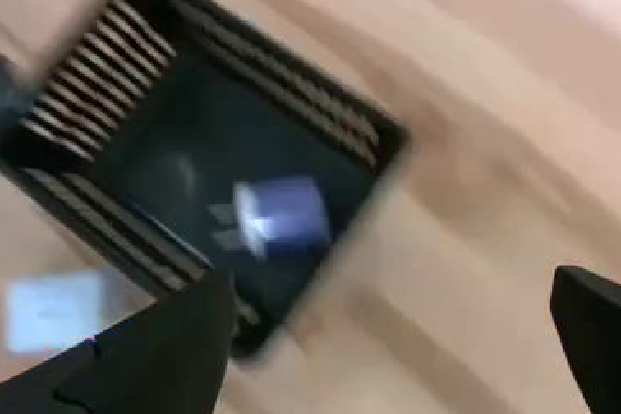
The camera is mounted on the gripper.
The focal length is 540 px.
### quick one: does the black basket at (179, 110) move right or left to get to the white charger block at (61, 306)?
left

### If the gripper has to reach the white charger block at (61, 306), which way should it move vertically in the image, up or down?
down

### To reach the black basket at (179, 110), which vertical direction in the picture must the white charger block at (61, 306) travel?
up

